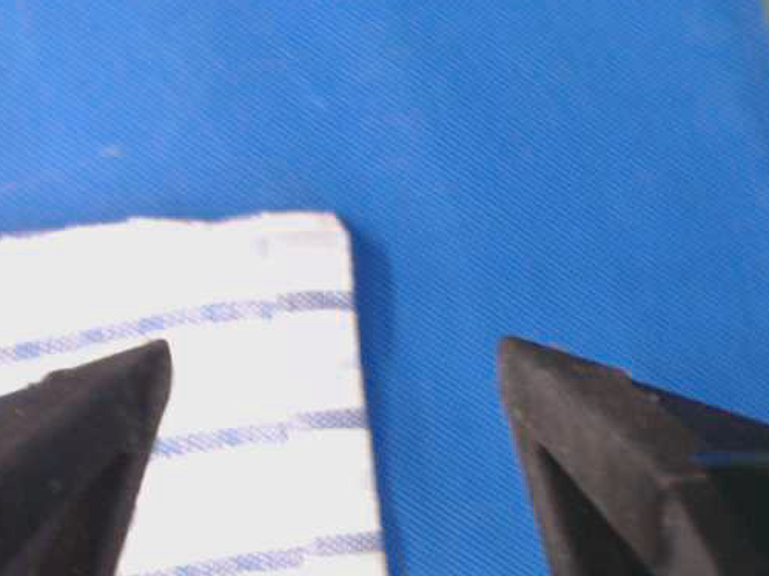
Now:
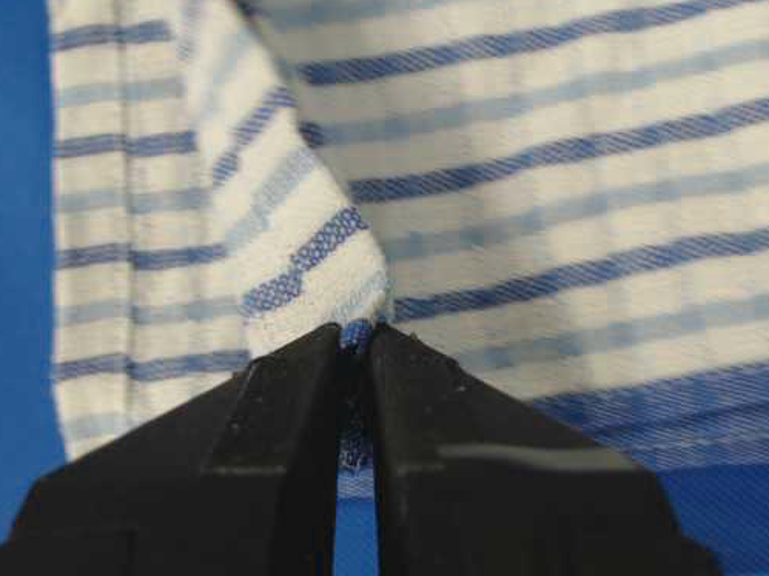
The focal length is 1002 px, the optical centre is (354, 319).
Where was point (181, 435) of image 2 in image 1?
on the gripper
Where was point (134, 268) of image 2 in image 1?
out of view
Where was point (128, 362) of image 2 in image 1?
out of view
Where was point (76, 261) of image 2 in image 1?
out of view
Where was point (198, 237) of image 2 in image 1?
out of view
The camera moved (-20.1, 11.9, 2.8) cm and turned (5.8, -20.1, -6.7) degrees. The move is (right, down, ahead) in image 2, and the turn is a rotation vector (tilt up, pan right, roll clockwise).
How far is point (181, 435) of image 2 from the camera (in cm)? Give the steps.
In image 1: it moves with the camera, so can't triangulate
Depth ≈ 9.8 cm
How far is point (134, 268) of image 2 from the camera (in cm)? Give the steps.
In image 1: out of view, so can't triangulate
Depth ≈ 22.2 cm
